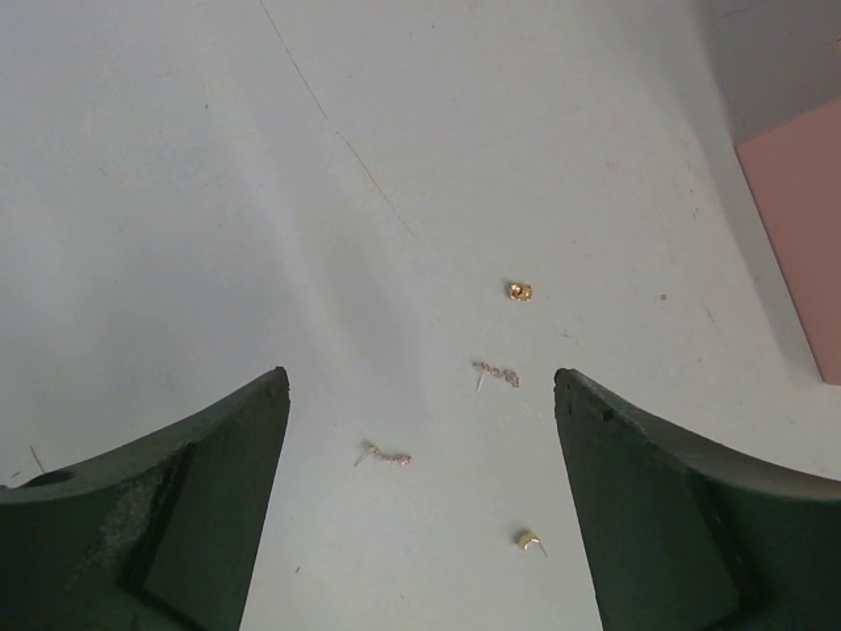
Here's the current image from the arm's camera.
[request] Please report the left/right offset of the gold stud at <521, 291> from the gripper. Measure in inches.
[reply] Probably 2.2 in right.
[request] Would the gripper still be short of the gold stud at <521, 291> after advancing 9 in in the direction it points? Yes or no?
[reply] no
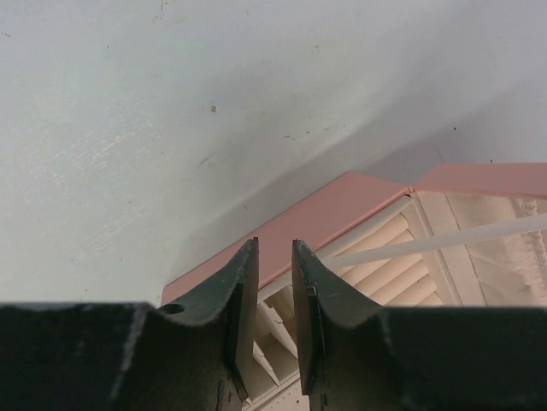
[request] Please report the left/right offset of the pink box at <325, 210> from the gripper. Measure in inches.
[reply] Probably 1.3 in right.
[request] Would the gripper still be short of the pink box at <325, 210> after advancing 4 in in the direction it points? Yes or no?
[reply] no
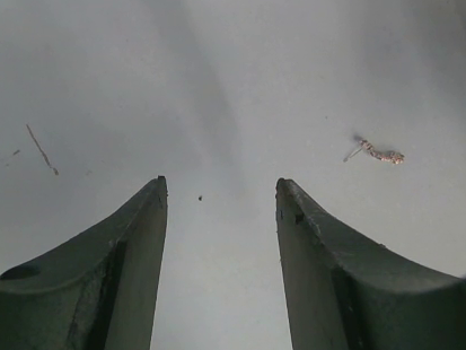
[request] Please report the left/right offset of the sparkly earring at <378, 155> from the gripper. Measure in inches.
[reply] Probably 3.0 in right.
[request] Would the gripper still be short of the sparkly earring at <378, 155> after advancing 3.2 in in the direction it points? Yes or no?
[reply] no
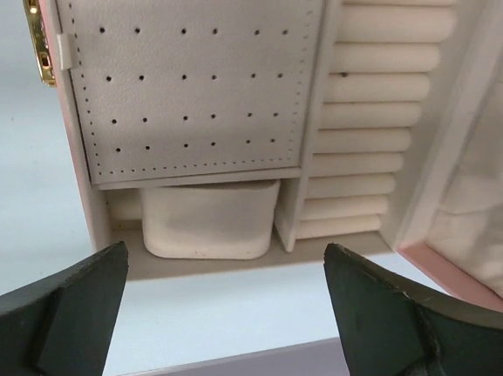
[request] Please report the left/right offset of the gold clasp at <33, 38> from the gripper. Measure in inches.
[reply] Probably 2.6 in left.
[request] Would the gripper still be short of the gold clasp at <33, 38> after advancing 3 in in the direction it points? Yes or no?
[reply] no
